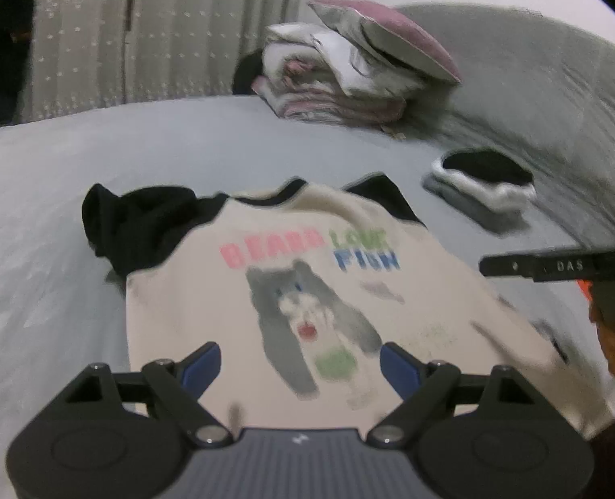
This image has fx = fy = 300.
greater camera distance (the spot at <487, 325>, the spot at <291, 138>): The spot at <291, 138>
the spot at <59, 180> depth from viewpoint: 0.41 metres
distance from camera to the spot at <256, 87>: 1.59 metres
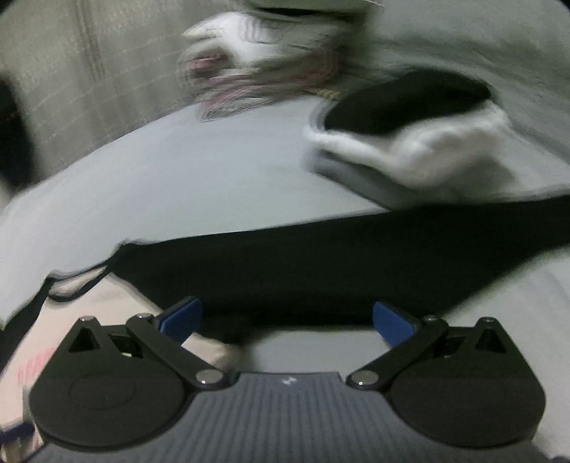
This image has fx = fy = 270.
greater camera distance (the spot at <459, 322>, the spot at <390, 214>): The spot at <390, 214>
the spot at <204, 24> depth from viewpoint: 0.77 metres
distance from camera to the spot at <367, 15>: 0.52 metres
